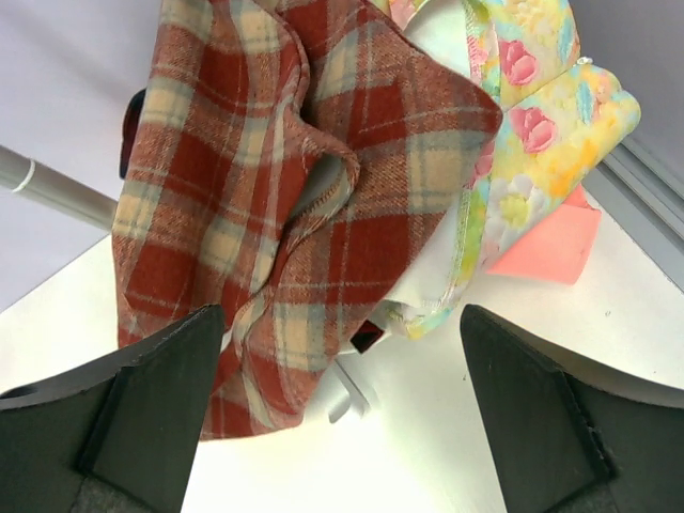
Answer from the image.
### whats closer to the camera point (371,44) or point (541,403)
The nearer to the camera, of point (371,44) and point (541,403), is point (541,403).

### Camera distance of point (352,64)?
From the lens, point (352,64) is about 266 mm away.

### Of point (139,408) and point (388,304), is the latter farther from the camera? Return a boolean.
True

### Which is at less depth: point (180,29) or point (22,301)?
Between point (22,301) and point (180,29), the nearer to the camera turns out to be point (180,29).

